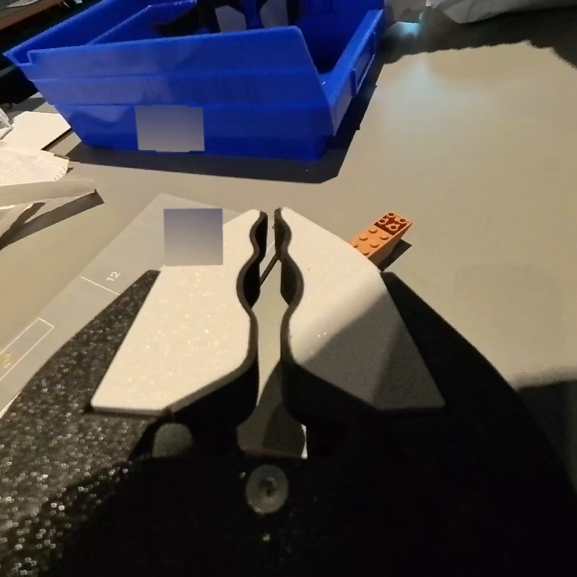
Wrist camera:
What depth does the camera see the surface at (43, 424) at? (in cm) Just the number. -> 6.2
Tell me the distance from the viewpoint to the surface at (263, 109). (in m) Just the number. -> 0.251
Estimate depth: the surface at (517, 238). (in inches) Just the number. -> 8.3
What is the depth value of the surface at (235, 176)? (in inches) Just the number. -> 11.5
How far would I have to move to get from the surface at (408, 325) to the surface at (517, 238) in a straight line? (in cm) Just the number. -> 17.0
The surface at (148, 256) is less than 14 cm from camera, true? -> no
